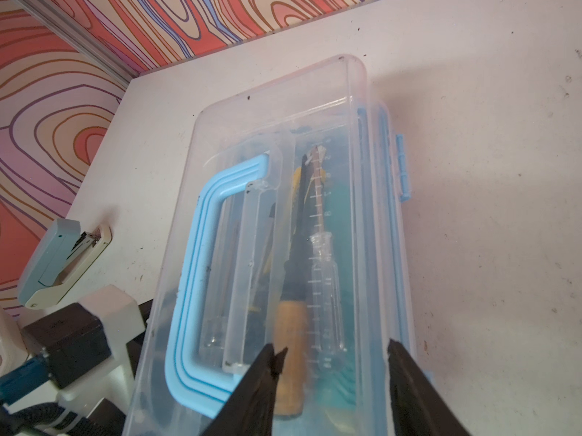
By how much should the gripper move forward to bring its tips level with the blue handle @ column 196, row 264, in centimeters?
5.9 centimeters
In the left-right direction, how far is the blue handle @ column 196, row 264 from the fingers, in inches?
3.0 inches to the left
